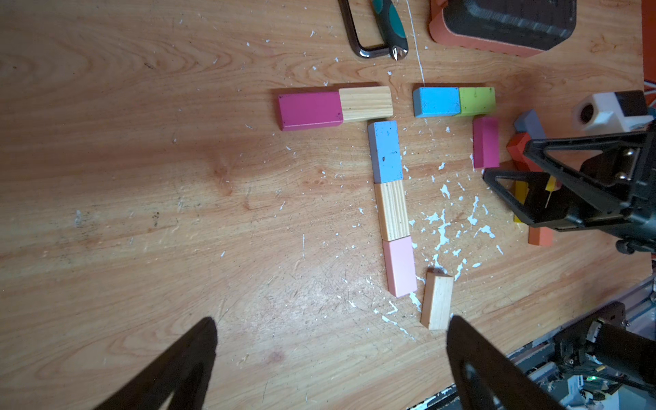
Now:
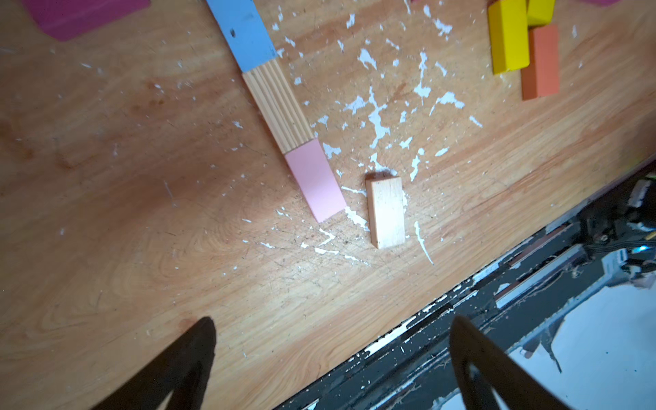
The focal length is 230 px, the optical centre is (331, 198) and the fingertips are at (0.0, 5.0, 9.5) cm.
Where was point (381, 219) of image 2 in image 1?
[435, 306]
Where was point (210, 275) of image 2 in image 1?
[306, 318]
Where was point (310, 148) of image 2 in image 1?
[405, 241]
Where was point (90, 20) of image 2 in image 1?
[306, 127]
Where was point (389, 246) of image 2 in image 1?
[434, 329]
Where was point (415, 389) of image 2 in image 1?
out of view
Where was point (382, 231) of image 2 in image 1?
[433, 315]
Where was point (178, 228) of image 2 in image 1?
[299, 274]
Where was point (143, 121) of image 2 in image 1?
[306, 191]
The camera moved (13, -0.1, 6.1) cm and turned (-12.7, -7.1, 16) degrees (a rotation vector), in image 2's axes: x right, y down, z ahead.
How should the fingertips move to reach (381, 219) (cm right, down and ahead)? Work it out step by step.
Same point in image 1: (435, 306)
Lens distortion: small
Corrected for the turn = (435, 306) rotated by (12.7, 7.1, -16) degrees = (483, 219)
Disparity in x = 483 - 381 = 102 px
Pixels from centre = 483 - 331 = 152 px
Depth = (focal length * move right - pixels from centre * move ahead) / disparity = (230 * 13 - 152 * 6.1) / 102 = (2990 - 927.2) / 102 = 2062.8 / 102 = 20.2 cm
Right of the camera = (x - centre x) * depth / focal length = (381 - 331) * 20.2 / 230 = 4.4 cm
Down from the camera = (y - centre y) * depth / focal length = (219 - 198) * 20.2 / 230 = 1.8 cm
Offset = (right, down, depth) - fingertips = (4.4, 1.8, 20.2) - (0.0, 5.0, 9.5) = (4.4, -3.2, 10.7) cm
If I closed now, would that point be between the fingertips? no
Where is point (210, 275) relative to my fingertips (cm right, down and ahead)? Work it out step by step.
Same point in image 1: (306, 318)
Lens distortion: small
Corrected for the turn = (306, 318) rotated by (12.7, 7.1, -16) degrees = (360, 258)
Disparity in x = 360 - 210 = 150 px
Pixels from centre = 360 - 331 = 29 px
Depth = (focal length * move right - pixels from centre * move ahead) / disparity = (230 * 13 - 29 * 6.1) / 150 = (2990 - 176.9) / 150 = 2813.1 / 150 = 18.8 cm
Right of the camera: about -9.9 cm
Down from the camera: about 5.9 cm
Offset = (right, down, depth) - fingertips = (-9.9, 5.9, 18.8) - (0.0, 5.0, 9.5) = (-9.9, 0.9, 9.3) cm
If I closed now, would that point be between the fingertips? no
